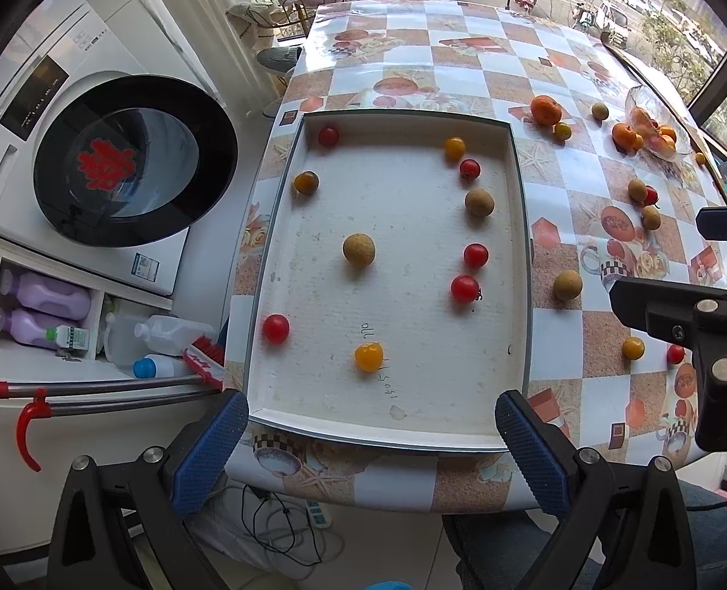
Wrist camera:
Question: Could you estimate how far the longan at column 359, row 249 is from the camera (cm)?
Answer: Close to 23.1 centimetres.

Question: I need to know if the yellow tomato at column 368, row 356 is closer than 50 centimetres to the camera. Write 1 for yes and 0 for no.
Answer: 1

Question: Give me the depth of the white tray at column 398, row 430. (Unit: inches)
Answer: About 8.6 inches.

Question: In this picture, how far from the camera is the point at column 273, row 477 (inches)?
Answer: It's 9.0 inches away.

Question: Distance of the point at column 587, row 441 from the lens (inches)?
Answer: 7.5 inches from the camera.

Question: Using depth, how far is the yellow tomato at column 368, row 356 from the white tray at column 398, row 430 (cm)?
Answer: The distance is about 6.6 centimetres.

